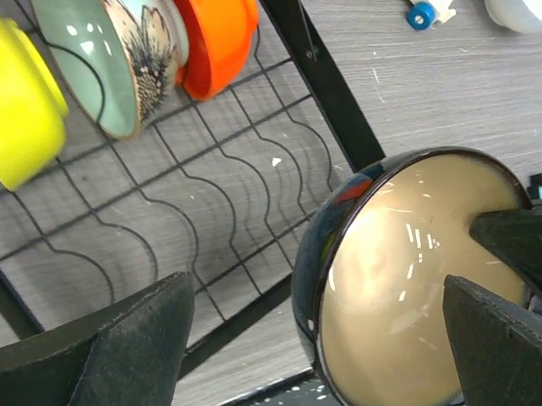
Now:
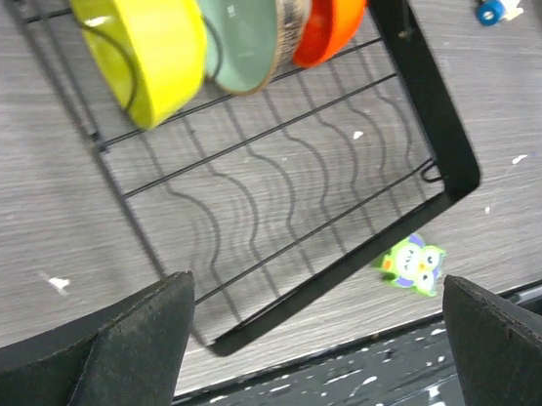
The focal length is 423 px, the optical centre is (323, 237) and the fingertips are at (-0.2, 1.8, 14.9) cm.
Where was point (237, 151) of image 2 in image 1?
[128, 197]
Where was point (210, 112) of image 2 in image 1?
[102, 156]
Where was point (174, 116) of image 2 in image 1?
[51, 168]
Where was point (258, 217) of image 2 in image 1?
[158, 263]
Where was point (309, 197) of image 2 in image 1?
[217, 236]
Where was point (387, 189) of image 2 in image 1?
[308, 218]
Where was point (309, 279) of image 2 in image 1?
[220, 324]
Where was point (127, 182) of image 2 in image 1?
[0, 244]
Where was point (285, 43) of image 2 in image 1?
[144, 88]
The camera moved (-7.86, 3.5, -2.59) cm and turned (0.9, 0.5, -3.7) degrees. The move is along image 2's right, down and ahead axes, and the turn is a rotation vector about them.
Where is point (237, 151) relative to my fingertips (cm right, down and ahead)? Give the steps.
Same point in image 1: (128, 197)
Lens distortion: small
Corrected for the turn = (128, 197) rotated by (-0.9, -0.5, 3.7) degrees = (127, 191)
Disparity in x = 127 - 237 = -110 px
Pixels from centre = 127 - 323 = -196 px
Depth = (focal length * move right - pixels from centre * move ahead) / disparity = (423 * (-7.86) - (-196) * (-2.59)) / (-110) = (-3324.78 - 507.64) / (-110) = -3832.42 / (-110) = 34.8 cm
Right of the camera = (x - centre x) * depth / focal length = (237 - 323) * 34.8 / 423 = -7.1 cm
Down from the camera = (y - centre y) * depth / focal length = (151 - 237) * 34.8 / 423 = -7.1 cm
From the fingertips = (right, down, depth) - fingertips = (-7.1, -7.1, 34.8) - (-0.2, 1.8, 14.9) = (-6.9, -8.9, 19.9) cm
Would closing now pinch that exact spot? no
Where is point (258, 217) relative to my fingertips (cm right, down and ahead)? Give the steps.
Same point in image 1: (158, 263)
Lens distortion: small
Corrected for the turn = (158, 263) rotated by (-0.9, -0.5, 3.7) degrees = (152, 259)
Disparity in x = 152 - 258 = -106 px
Pixels from centre = 152 - 323 = -171 px
Depth = (focal length * move right - pixels from centre * move ahead) / disparity = (423 * (-7.86) - (-171) * (-2.59)) / (-106) = (-3324.78 - 442.89) / (-106) = -3767.67 / (-106) = 35.5 cm
Right of the camera = (x - centre x) * depth / focal length = (258 - 323) * 35.5 / 423 = -5.5 cm
Down from the camera = (y - centre y) * depth / focal length = (217 - 237) * 35.5 / 423 = -1.7 cm
From the fingertips = (right, down, depth) - fingertips = (-5.5, -1.7, 35.5) - (-0.2, 1.8, 14.9) = (-5.3, -3.5, 20.6) cm
Would closing now pinch that exact spot? no
